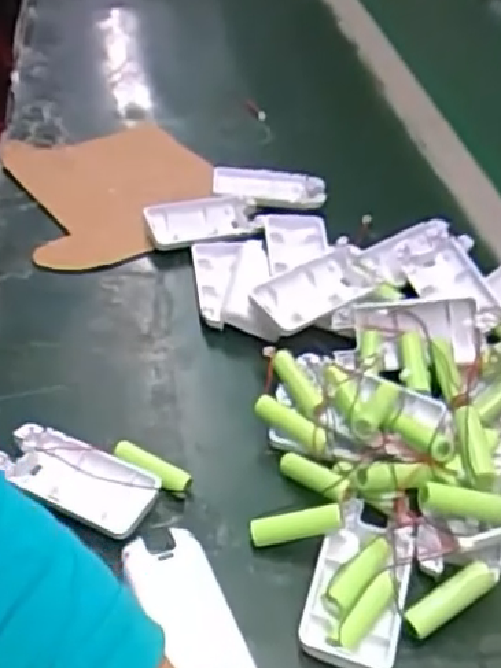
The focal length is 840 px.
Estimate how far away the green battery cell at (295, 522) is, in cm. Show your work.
Endpoints: (250, 535), (342, 515)
Actual size ≈ 5.0 cm
Size in pixels = √((342 − 250)² + (535 − 515)²) = 94 px
Depth = focal length × actual size / size in pixels = 840 × 5.0 / 94 = 44.7 cm
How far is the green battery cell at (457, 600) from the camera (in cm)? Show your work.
Endpoints: (410, 629), (491, 568)
Actual size ≈ 4.9 cm
Size in pixels = √((491 − 410)² + (629 − 568)²) = 101 px
Depth = focal length × actual size / size in pixels = 840 × 4.9 / 101 = 40.8 cm
